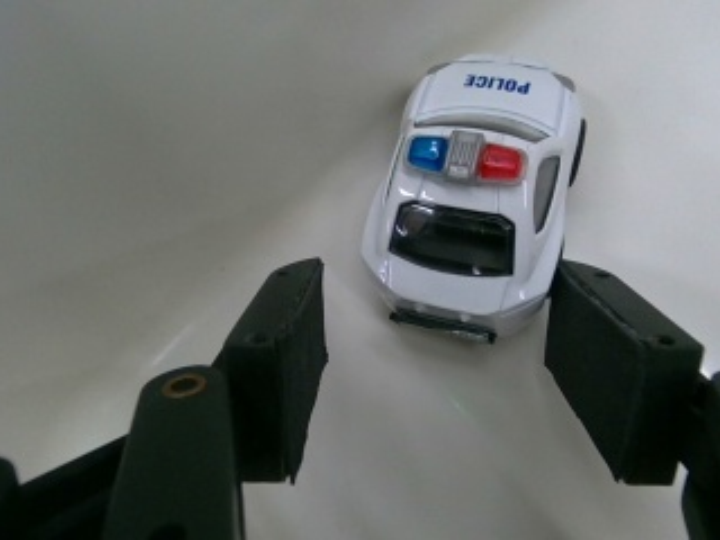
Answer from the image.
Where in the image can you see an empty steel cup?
Can't see any empty steel cup.
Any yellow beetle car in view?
No.
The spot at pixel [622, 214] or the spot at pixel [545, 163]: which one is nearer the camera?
spot at pixel [545, 163]
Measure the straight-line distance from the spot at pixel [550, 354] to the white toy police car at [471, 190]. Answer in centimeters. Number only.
3.7
